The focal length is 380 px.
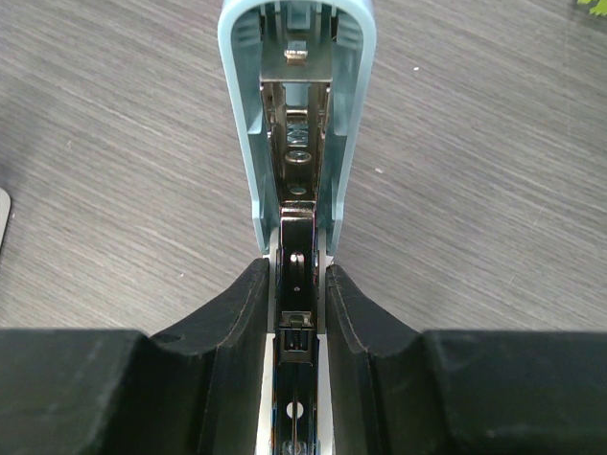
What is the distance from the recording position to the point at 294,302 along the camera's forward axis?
0.129 meters

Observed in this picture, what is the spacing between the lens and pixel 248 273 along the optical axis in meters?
0.129

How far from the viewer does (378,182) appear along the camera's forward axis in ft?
0.681

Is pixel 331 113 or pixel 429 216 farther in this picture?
pixel 429 216

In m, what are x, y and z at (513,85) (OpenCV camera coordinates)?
(0.119, -0.080, 0.211)

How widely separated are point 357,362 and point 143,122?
8.08 inches

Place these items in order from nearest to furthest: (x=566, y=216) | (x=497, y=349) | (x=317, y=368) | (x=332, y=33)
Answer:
1. (x=497, y=349)
2. (x=332, y=33)
3. (x=317, y=368)
4. (x=566, y=216)

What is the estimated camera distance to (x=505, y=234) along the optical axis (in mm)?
201

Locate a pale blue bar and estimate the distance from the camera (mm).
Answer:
(356, 102), 84 mm

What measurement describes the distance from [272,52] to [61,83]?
0.203 metres

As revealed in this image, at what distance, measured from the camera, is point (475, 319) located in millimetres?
197

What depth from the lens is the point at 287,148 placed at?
0.108 meters

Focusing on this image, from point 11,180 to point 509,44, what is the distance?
0.300 metres

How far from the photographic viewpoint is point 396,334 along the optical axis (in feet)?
0.256

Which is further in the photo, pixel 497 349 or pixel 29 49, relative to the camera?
pixel 29 49

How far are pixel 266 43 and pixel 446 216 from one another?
153mm

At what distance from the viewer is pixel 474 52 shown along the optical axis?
8.42 inches

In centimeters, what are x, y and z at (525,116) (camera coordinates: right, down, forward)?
(12.4, -6.2, 20.8)
